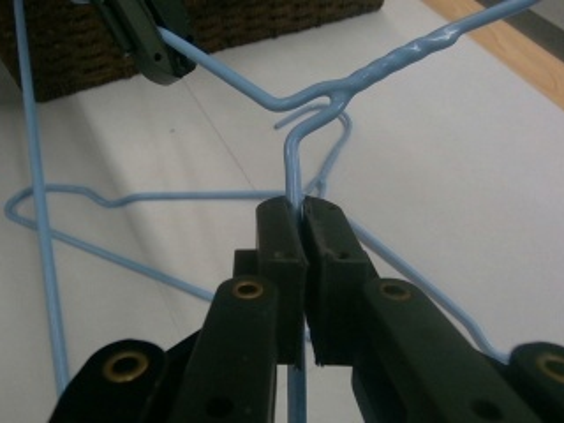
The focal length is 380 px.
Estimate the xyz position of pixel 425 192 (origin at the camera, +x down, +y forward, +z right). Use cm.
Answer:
(-1.4, 30.3, 11.1)

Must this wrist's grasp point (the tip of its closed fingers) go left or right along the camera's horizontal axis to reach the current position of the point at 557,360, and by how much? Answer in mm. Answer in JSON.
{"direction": "right", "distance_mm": 38}

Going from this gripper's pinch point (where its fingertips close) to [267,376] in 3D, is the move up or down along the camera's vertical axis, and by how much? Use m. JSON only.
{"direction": "down", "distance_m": 0.016}

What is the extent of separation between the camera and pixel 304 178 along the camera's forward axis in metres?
0.299

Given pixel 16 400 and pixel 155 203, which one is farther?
pixel 155 203

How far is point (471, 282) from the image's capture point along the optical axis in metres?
0.267

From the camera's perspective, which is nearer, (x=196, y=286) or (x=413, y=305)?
(x=413, y=305)

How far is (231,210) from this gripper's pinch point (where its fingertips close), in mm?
170

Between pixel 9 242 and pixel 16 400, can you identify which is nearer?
pixel 16 400

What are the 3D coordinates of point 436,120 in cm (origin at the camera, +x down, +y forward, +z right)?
(-8.0, 34.5, 13.6)

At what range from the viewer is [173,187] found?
283 millimetres

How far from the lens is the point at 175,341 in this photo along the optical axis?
226 millimetres

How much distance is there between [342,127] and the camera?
331 mm

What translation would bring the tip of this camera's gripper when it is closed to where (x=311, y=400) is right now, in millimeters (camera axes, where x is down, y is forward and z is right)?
(101, 105, 14)

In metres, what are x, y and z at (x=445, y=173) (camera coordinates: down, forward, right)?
(-0.031, 0.315, 0.130)

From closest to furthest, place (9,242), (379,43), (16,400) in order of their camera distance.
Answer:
1. (16,400)
2. (9,242)
3. (379,43)

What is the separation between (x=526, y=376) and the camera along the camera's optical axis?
2.22 inches

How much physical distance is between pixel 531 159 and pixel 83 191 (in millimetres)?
360

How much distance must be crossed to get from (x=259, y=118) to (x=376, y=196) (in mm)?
117

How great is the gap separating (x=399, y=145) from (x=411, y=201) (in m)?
0.056

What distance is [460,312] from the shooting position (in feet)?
0.831

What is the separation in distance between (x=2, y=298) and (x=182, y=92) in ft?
0.692

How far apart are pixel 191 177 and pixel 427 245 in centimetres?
18.0

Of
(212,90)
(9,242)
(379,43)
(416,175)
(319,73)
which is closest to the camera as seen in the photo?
(9,242)

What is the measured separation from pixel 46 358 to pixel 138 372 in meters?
0.207

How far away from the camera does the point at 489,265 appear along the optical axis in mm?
276

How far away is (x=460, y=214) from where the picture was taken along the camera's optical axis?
29.6 cm
